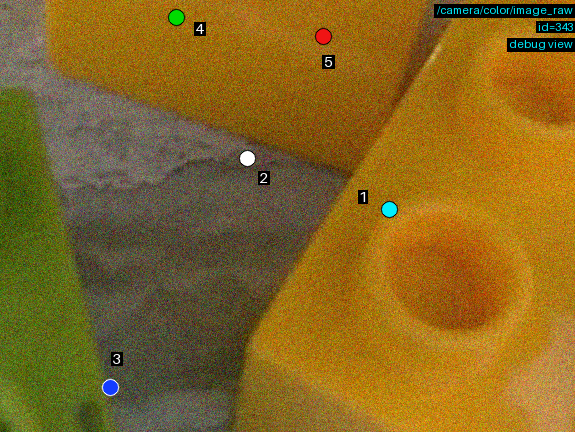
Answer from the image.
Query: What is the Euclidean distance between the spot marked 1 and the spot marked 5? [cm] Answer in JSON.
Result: {"value_cm": 2.4}
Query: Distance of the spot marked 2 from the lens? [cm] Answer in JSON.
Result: {"value_cm": 7.4}
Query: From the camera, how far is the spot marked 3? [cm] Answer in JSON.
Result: {"value_cm": 6.2}
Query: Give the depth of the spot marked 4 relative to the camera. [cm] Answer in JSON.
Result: {"value_cm": 6.8}
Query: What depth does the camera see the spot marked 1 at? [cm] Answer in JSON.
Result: {"value_cm": 4.7}
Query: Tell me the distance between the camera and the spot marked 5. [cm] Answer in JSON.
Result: {"value_cm": 6.6}
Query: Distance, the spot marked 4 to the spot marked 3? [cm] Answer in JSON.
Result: {"value_cm": 3.0}
